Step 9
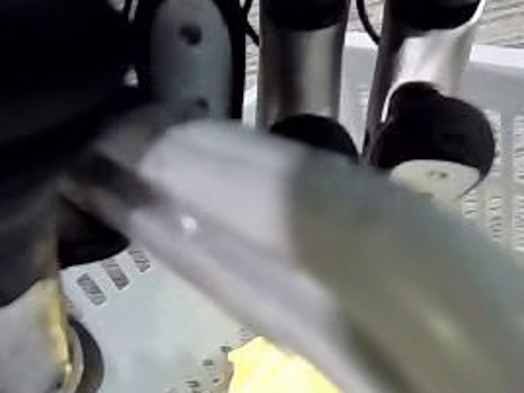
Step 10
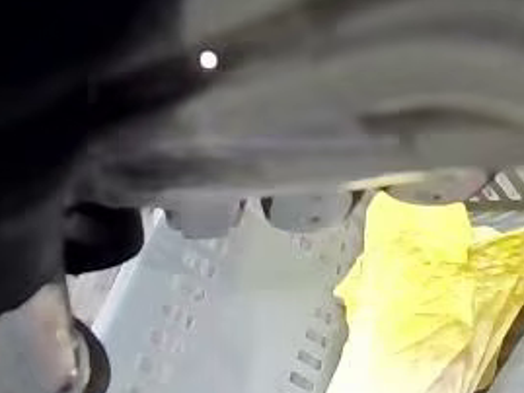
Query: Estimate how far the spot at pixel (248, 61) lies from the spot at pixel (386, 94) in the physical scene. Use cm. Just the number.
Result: 1.5
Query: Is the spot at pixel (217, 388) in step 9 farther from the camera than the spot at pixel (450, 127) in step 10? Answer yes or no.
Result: Yes
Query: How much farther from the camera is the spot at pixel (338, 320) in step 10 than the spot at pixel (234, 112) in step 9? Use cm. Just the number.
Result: 22.5
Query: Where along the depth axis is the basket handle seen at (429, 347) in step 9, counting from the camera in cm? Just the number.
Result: 6.6
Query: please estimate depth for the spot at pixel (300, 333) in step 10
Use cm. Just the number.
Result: 30.3
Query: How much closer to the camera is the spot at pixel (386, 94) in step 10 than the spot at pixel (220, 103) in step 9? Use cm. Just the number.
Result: 2.4
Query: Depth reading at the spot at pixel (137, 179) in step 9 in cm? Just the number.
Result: 7.5
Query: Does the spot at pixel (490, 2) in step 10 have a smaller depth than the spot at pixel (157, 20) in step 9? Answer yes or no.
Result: Yes
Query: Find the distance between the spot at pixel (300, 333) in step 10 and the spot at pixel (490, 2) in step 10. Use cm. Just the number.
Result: 26.3
